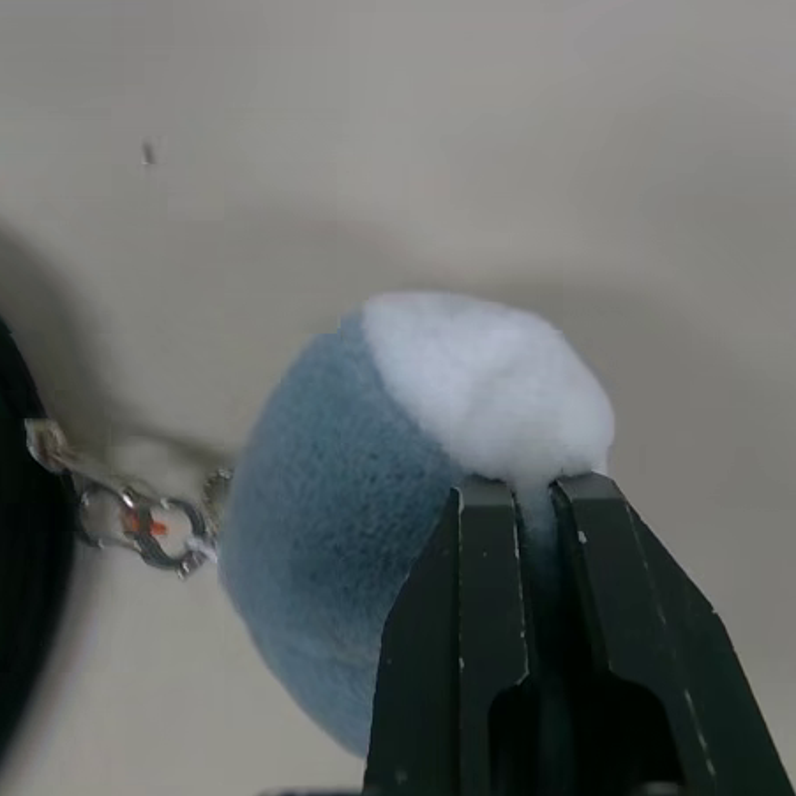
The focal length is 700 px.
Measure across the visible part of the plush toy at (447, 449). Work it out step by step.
Actual size ~ 6.7 cm
Edges: (249, 626), (567, 343)
Apparent size = sqrt((567 - 249)**2 + (626 - 343)**2) = 426 px
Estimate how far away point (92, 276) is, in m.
0.17
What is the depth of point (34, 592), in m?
0.15
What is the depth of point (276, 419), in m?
0.11
